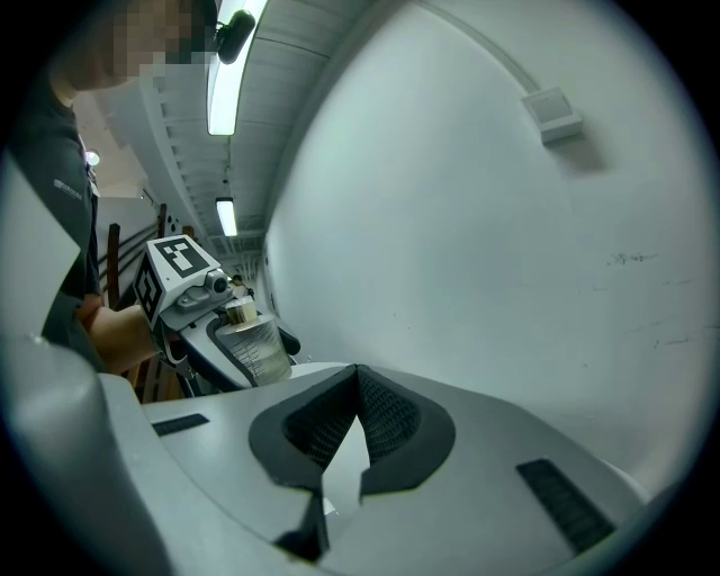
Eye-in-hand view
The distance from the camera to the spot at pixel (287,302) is 191.8 cm.
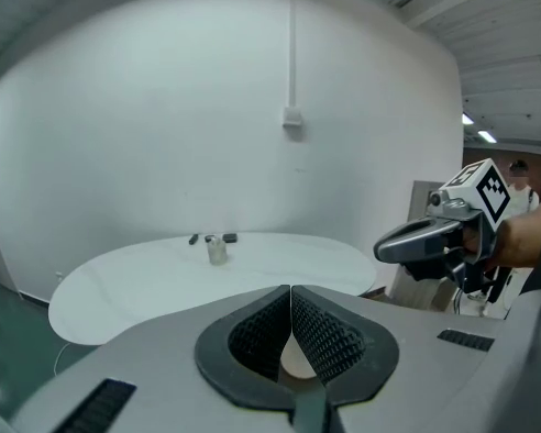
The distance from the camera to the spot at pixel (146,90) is 58.5 cm.
